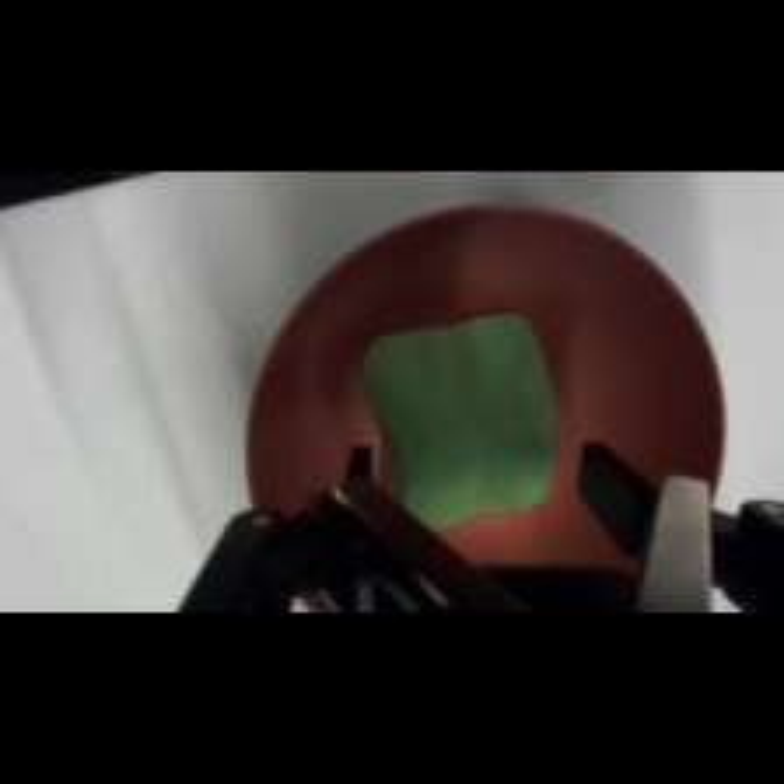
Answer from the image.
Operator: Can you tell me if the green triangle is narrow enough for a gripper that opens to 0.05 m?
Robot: Nope.
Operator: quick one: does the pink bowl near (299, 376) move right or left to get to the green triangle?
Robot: right
